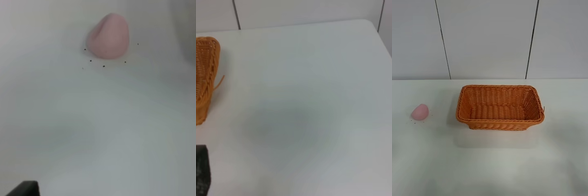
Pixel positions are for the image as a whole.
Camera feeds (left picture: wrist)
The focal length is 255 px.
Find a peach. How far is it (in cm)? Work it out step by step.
Position in the image: (109, 35)
Edge pixels: (94, 55), (127, 23)
Apparent size = √((127 - 94)² + (55 - 23)²) = 46 px
Real size ≈ 8.1 cm
Distance = focal length · real size / apparent size = 255 · 8.1 / 46 = 44.9 cm
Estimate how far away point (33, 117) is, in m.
0.39
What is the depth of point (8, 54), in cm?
46.4
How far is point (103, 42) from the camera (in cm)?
43.2
